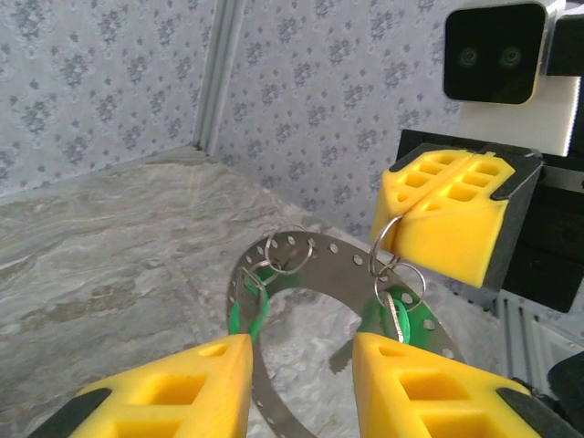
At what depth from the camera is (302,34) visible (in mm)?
691

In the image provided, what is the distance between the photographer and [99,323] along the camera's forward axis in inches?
15.28

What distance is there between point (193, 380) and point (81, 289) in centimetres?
41.8

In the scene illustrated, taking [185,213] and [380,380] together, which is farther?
[185,213]

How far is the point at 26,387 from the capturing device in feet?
1.038

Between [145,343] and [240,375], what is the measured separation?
1.178 ft

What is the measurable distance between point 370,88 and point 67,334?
606 mm

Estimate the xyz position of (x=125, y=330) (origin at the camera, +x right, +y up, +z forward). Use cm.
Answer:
(-18.8, -12.2, 39.1)

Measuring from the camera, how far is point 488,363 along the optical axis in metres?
0.531

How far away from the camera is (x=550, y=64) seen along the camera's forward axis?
0.151 m

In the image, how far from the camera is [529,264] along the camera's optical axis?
16.7 cm

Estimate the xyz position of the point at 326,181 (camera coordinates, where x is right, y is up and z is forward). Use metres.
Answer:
(0.065, 0.084, 0.781)

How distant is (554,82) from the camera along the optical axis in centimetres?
15.4

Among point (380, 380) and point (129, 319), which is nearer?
point (380, 380)

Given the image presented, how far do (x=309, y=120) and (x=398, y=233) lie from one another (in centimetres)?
65.6

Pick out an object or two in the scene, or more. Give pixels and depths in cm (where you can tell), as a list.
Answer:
- flat grey perforated metal keyring [333,255]
- grey marbled worktop [109,247]: 48.2 cm

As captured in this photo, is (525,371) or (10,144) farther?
(525,371)

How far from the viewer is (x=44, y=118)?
20.44 inches
